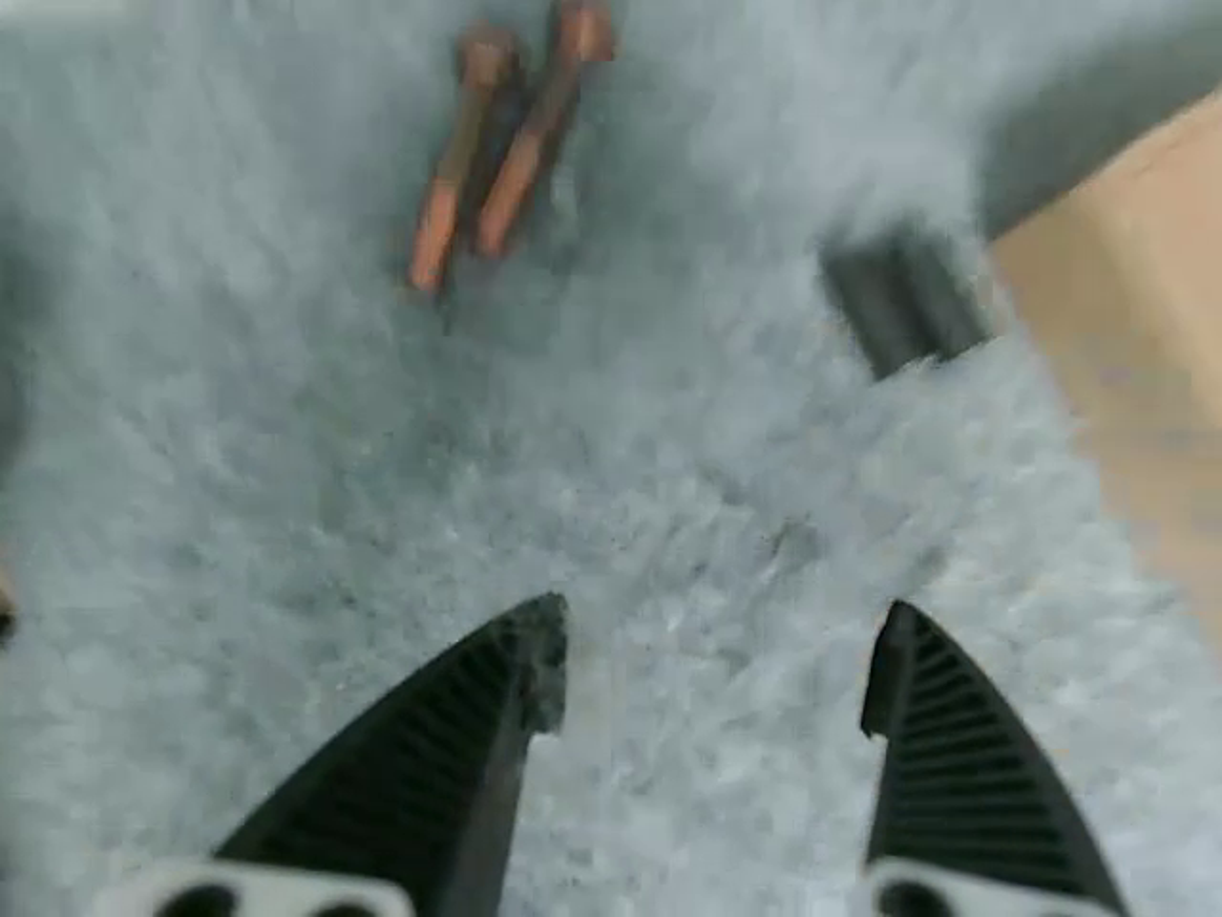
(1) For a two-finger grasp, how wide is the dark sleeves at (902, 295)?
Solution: 3.0 centimeters.
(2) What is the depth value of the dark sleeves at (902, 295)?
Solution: 23.4 centimeters.
